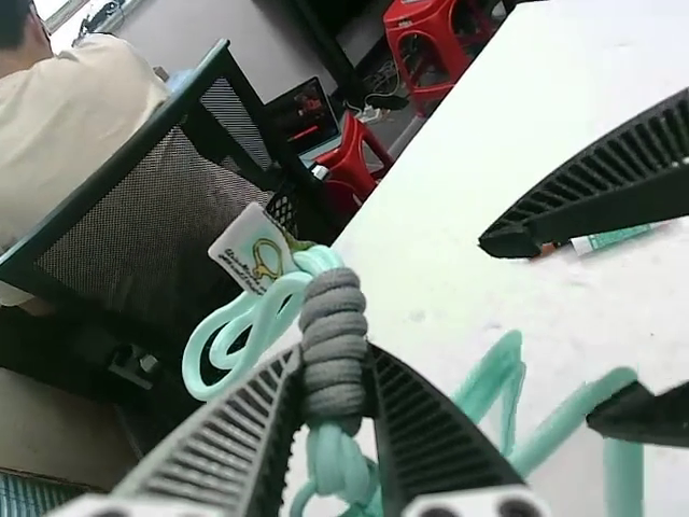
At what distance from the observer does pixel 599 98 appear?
1.784ft

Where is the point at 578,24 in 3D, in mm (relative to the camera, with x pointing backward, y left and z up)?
(-642, -307, 311)

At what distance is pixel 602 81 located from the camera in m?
0.56

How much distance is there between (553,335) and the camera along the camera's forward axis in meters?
0.41

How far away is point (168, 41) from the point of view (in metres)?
2.05

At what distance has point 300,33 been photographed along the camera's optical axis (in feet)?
7.65

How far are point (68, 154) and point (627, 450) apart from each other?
34.04 inches

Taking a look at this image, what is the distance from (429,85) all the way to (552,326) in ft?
6.00

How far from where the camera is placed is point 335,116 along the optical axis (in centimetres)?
148.9

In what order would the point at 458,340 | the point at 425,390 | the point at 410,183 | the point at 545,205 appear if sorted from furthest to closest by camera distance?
the point at 410,183 > the point at 458,340 > the point at 545,205 > the point at 425,390

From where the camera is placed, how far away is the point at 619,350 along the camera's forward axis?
37.1cm

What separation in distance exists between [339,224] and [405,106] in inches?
54.30

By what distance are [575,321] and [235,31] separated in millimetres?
2177

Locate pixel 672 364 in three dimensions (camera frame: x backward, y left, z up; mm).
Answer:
(-345, -232, -74)

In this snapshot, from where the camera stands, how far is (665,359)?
1.148 feet

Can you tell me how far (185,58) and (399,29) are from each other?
36.48 inches

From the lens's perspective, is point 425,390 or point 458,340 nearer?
point 425,390

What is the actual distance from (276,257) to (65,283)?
2.368 ft

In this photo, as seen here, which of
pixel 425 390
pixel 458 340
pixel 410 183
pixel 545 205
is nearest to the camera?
pixel 425 390

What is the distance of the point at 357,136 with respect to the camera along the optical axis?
150.3 cm

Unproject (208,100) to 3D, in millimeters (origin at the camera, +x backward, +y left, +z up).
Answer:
(-761, 214, 249)

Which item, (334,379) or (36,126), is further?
(36,126)

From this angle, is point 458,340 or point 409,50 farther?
point 409,50
